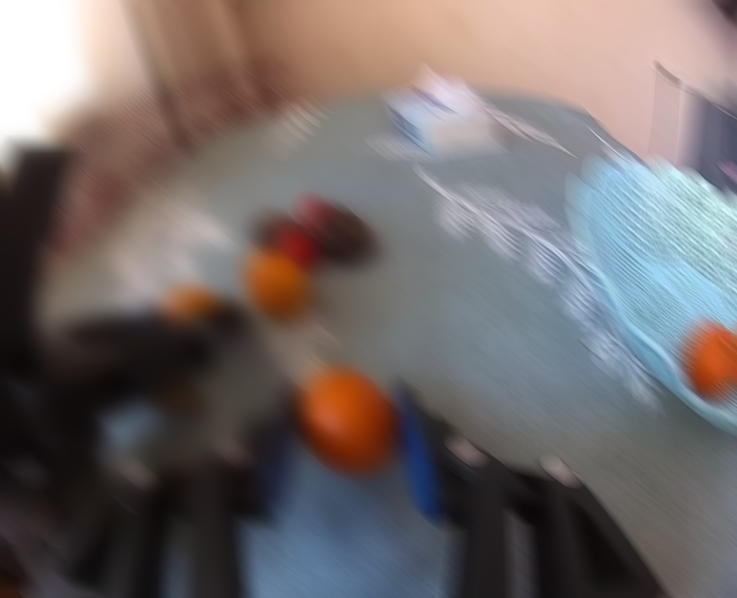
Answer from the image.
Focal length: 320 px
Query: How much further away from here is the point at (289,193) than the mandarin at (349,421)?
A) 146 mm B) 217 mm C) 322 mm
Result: B
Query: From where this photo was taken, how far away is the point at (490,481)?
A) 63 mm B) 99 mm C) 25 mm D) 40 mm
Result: A
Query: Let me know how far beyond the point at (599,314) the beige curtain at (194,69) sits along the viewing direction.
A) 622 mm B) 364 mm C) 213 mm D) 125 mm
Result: B
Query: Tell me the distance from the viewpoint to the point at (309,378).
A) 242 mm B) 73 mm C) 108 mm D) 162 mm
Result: D
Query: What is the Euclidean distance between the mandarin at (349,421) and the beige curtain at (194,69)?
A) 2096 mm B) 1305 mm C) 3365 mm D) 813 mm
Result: D
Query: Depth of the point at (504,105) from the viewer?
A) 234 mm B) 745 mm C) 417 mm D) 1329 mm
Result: C
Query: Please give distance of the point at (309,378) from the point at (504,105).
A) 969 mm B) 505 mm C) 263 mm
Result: B
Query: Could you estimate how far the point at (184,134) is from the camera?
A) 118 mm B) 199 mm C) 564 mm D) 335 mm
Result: C
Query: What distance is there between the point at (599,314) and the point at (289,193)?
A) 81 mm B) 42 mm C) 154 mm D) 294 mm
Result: D
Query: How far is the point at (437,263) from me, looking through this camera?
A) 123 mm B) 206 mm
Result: B
